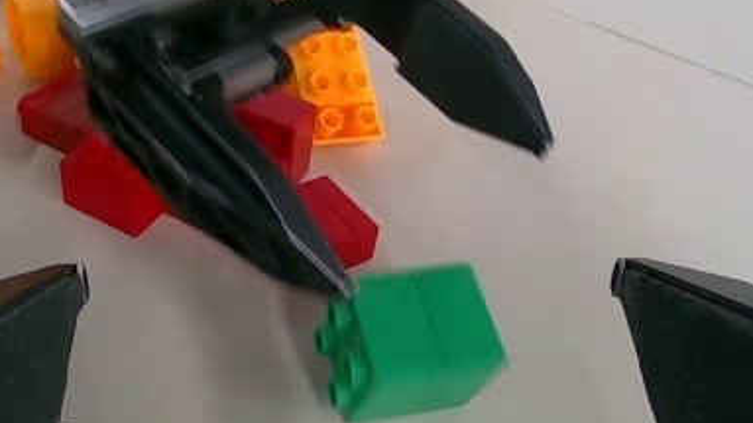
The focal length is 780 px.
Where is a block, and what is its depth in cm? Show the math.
Location: (411, 341)
Edge pixels: (324, 357), (493, 323)
Size in pixels = √((493 − 324)² + (357 − 323)²) = 172 px
Real size ≈ 4.8 cm
Distance from the camera = focal length × real size / size in pixels = 780 × 4.8 / 172 = 21.8 cm
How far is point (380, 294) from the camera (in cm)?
20.7
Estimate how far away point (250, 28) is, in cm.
20.6
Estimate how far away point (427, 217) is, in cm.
27.8
